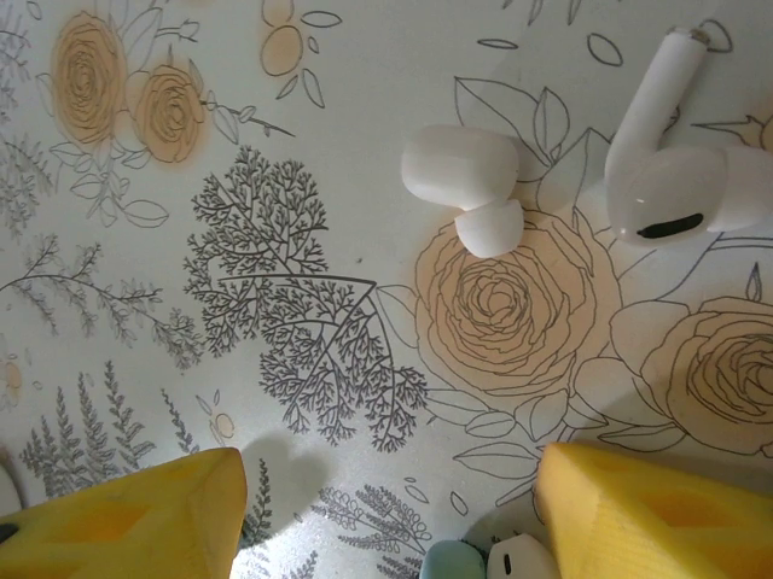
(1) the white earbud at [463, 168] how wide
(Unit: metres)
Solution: 0.018 m
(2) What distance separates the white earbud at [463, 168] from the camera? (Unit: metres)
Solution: 0.083 m
